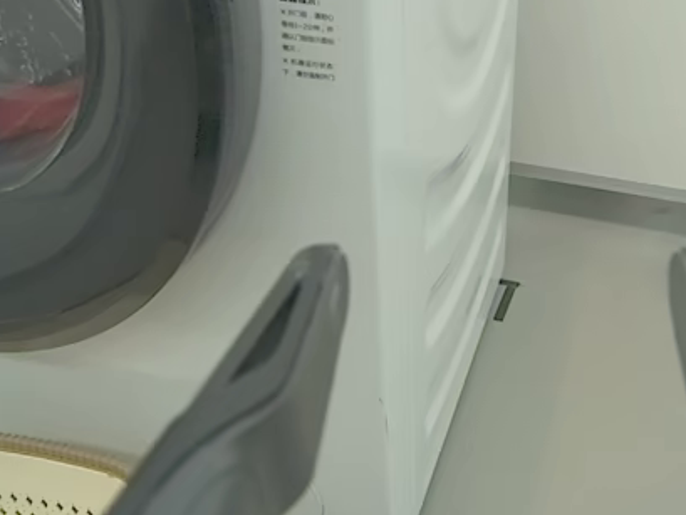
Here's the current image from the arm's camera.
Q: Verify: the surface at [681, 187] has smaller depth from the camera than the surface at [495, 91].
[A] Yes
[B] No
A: [B] No
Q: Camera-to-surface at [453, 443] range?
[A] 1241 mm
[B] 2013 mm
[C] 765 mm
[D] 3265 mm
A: [C] 765 mm
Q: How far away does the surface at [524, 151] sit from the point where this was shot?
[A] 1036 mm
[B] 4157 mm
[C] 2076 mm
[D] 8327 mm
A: [A] 1036 mm
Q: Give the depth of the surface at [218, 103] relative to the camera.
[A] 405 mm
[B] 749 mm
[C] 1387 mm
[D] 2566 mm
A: [A] 405 mm
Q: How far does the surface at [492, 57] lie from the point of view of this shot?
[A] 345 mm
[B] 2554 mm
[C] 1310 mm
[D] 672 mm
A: [D] 672 mm
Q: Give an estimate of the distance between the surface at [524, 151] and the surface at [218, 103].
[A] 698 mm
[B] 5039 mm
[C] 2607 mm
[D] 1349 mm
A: [A] 698 mm
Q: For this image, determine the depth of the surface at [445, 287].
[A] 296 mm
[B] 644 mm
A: [B] 644 mm
